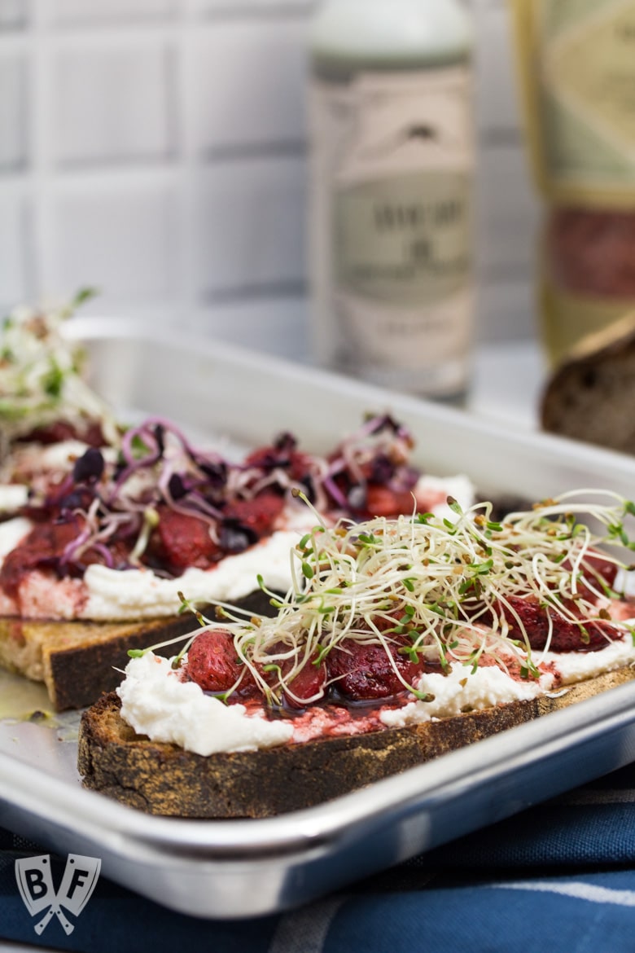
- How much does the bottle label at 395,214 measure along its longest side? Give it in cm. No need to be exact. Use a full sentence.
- In real life, the bottle label at 395,214 is about 10 centimetres long.
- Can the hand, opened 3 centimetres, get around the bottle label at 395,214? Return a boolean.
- false
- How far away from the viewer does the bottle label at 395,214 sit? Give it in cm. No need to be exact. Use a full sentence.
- The distance between the lens and the bottle label at 395,214 is 75 centimetres.
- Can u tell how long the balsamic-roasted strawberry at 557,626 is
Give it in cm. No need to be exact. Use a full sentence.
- At full length, the balsamic-roasted strawberry at 557,626 measures close to 3 centimetres.
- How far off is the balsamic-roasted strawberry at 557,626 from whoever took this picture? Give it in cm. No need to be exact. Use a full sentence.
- The distance between the lens and the balsamic-roasted strawberry at 557,626 is 52 centimetres.
